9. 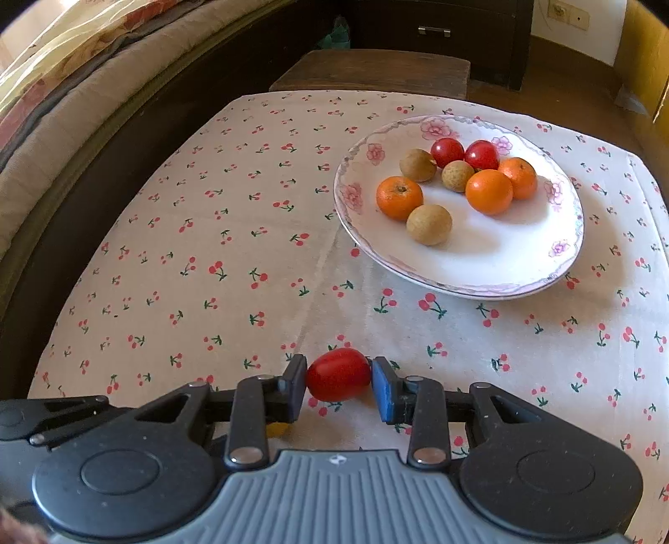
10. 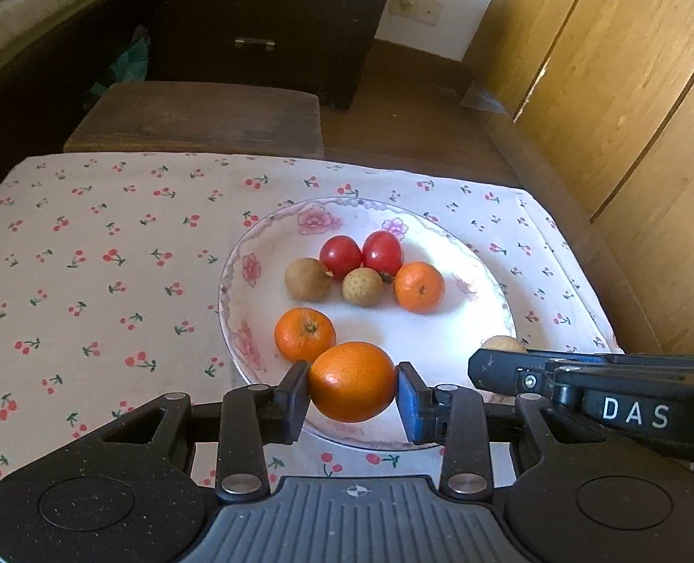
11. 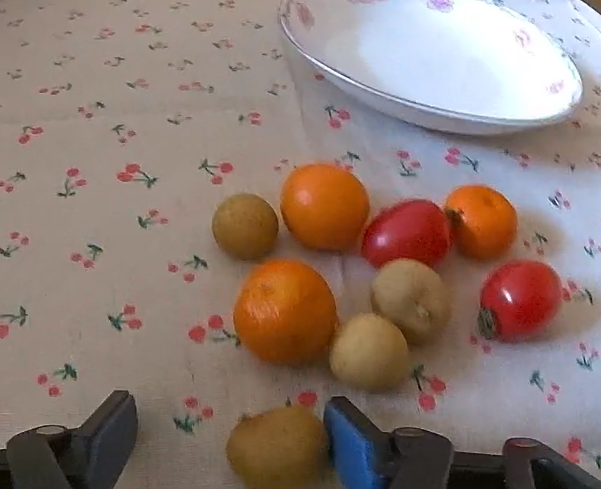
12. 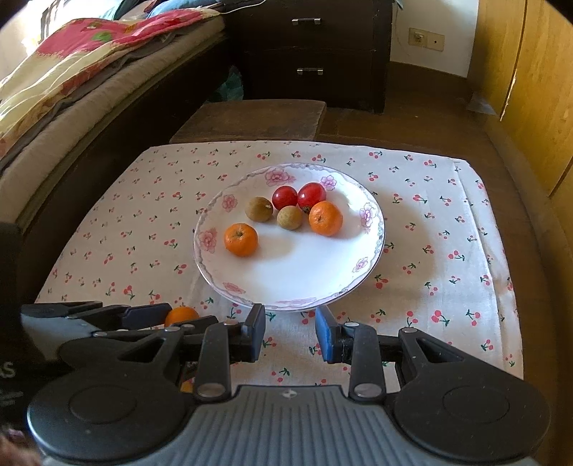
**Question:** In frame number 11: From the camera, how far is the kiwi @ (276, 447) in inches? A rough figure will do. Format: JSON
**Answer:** {"answer_in": 6}

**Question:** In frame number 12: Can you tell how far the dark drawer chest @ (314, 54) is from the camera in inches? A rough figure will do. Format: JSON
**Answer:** {"answer_in": 29}

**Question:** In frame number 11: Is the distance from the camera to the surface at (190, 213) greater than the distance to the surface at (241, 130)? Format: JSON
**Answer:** {"answer": false}

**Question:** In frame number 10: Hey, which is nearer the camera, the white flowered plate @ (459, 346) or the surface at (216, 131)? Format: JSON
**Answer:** {"answer": "white flowered plate @ (459, 346)"}

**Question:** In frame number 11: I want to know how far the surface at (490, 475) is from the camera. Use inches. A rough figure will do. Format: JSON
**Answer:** {"answer_in": 4}

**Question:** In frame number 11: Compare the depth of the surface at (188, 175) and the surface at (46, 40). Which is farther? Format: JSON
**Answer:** {"answer": "surface at (46, 40)"}

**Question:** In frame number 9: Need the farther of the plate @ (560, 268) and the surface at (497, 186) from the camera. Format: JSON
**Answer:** {"answer": "surface at (497, 186)"}

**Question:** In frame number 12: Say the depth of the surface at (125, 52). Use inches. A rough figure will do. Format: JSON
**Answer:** {"answer_in": 15}

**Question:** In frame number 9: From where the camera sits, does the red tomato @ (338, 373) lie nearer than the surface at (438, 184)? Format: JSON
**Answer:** {"answer": true}

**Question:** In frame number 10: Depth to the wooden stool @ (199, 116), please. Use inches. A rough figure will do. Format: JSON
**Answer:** {"answer_in": 14}

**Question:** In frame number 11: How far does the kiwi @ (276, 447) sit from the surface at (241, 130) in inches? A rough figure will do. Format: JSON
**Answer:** {"answer_in": 7}

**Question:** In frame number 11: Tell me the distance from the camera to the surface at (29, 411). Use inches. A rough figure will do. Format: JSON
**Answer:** {"answer_in": 6}

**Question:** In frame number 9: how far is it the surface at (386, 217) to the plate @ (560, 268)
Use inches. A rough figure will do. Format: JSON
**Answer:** {"answer_in": 5}

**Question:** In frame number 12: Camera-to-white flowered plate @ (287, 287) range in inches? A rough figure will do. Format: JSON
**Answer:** {"answer_in": 10}

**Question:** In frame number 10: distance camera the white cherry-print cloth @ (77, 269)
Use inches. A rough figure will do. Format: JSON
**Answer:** {"answer_in": 9}

